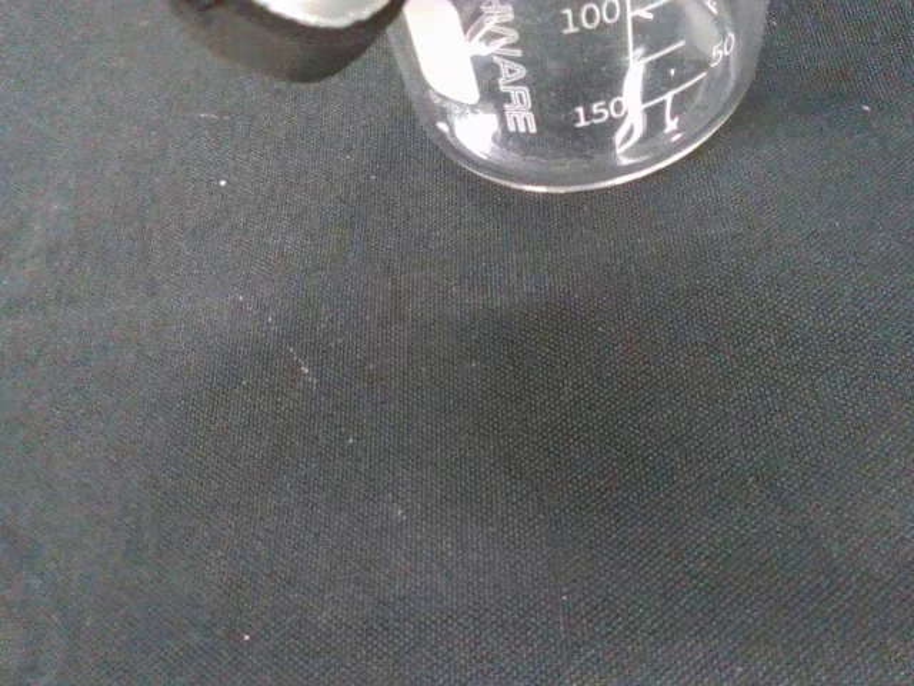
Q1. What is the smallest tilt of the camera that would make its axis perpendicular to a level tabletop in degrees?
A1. 32°

